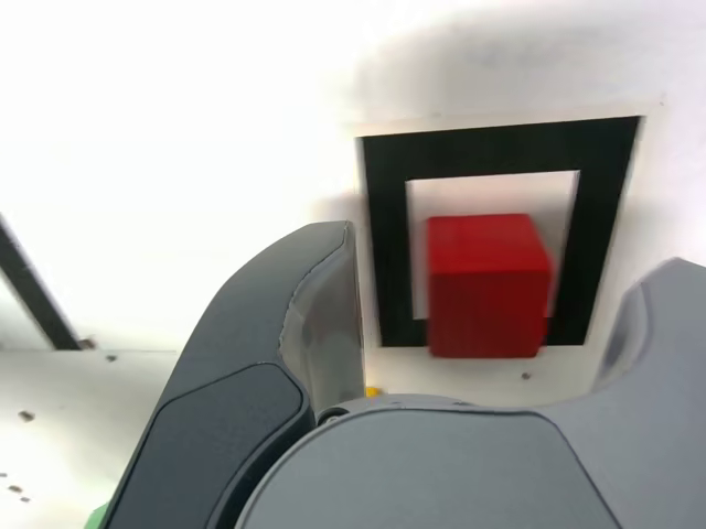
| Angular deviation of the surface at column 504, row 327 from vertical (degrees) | 88° |
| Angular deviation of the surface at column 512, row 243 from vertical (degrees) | 1° |
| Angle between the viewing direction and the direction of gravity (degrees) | 34° |
